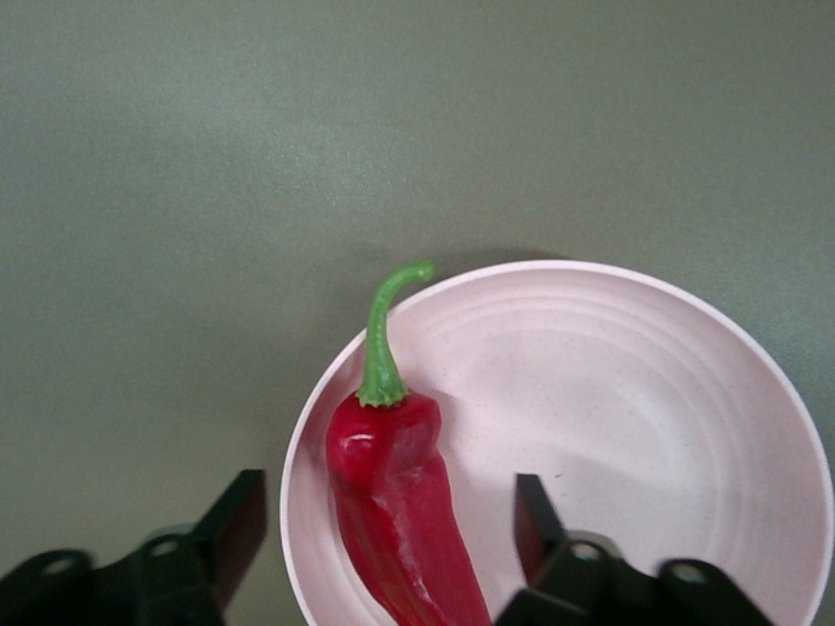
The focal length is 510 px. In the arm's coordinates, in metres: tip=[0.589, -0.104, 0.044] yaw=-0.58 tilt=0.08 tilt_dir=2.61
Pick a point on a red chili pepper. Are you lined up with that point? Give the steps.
Red chili pepper: at (392, 502)
Spot straight below the gripper: (392, 500)
Offset right in the picture ≈ -0.001 m
Offset up in the picture ≈ -0.001 m
Picture right, in the arm's axes = (cos(yaw), sin(yaw)) = (cos(-0.58), sin(-0.58)) = (0.836, -0.548)
Picture up, in the arm's axes = (-sin(yaw), cos(yaw)) = (0.548, 0.836)
Move = offset right * picture right + offset up * picture up = -0.001 * (0.836, -0.548) + (-0.001) * (0.548, 0.836) = (-0.001, 0.000) m
Target = tip + move = (0.589, -0.104) + (-0.001, 0.000) = (0.588, -0.104) m
Length of the move = sqrt((-0.001)^2 + 0.000^2) = 0.001 m
Lined up (within 0.02 m)? 0.001 < 0.02, so yes
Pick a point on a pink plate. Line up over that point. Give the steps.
Pink plate: at (652, 431)
Spot straight below the gripper: (392, 500)
Offset right in the picture ≈ 0.099 m
Offset up in the picture ≈ 0.013 m
Picture right, in the arm's axes = (cos(yaw), sin(yaw)) = (cos(-0.58), sin(-0.58)) = (0.836, -0.548)
Picture up, in the arm's axes = (-sin(yaw), cos(yaw)) = (0.548, 0.836)
Move = offset right * picture right + offset up * picture up = 0.099 * (0.836, -0.548) + 0.013 * (0.548, 0.836) = (0.090, -0.043) m
Target = tip + move = (0.589, -0.104) + (0.090, -0.043) = (0.679, -0.147) m
Length of the move = sqrt(0.090^2 + (-0.043)^2) = 0.100 m
Already lined up (within 0.02 m)? 0.100 >= 0.02, so no
